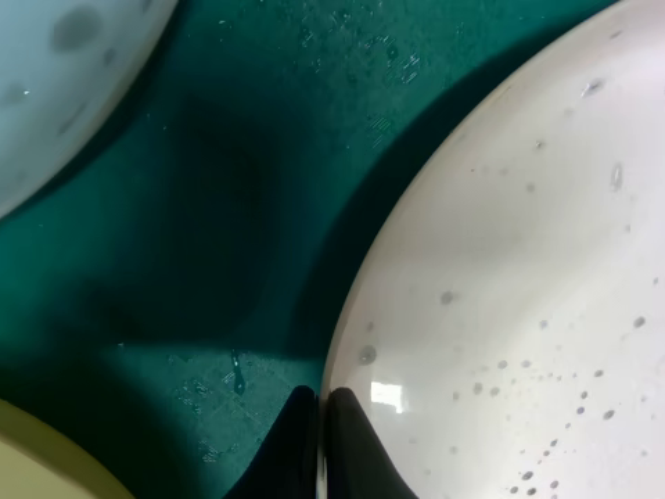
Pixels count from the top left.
**Question:** Please report the distance between the lens and the surface at (311, 289). (in centimetres)
**Answer:** 10 centimeters.

**Question:** I want to know how far the surface at (129, 363) is from the camera. (in centimetres)
**Answer:** 10 centimeters.

**Question:** Camera distance of the surface at (392, 359)? (in centimetres)
**Answer:** 11 centimeters.

